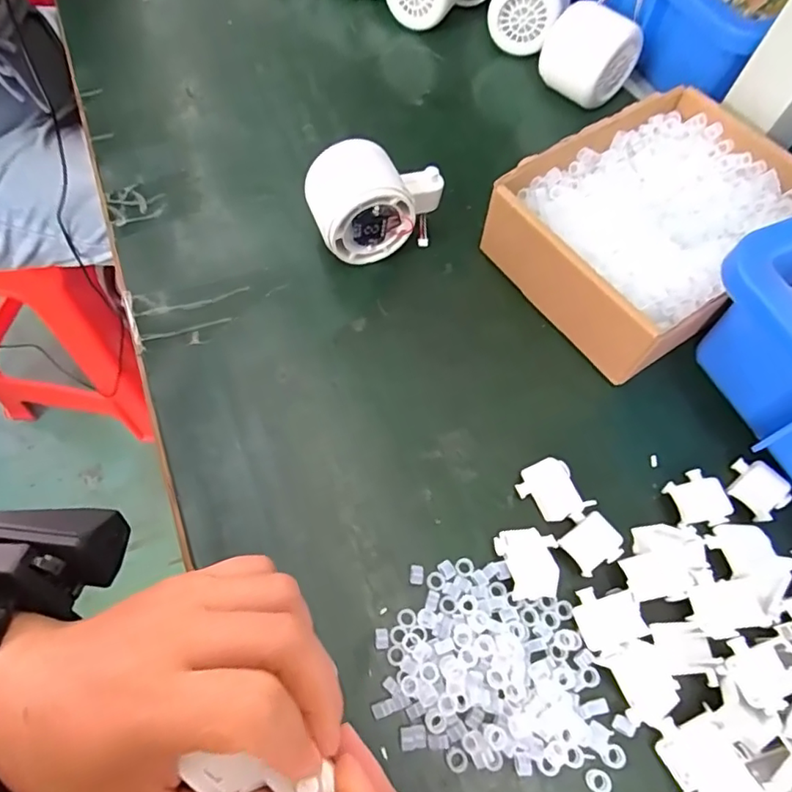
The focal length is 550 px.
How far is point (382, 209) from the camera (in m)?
0.324
